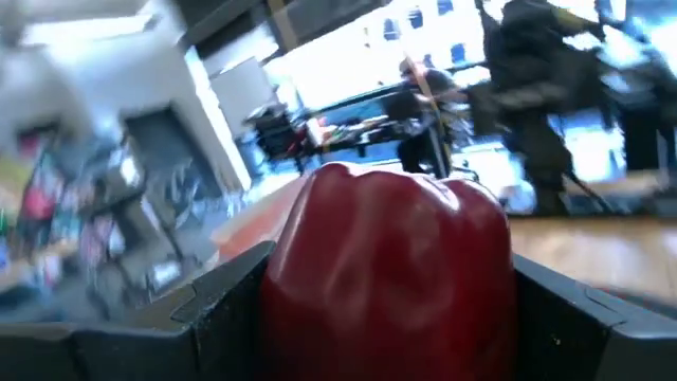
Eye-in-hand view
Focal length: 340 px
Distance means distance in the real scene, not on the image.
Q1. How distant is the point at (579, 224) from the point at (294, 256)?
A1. 0.73 metres

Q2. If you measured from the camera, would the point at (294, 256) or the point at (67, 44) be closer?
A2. The point at (294, 256)

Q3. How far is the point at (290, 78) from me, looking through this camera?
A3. 4.15 metres

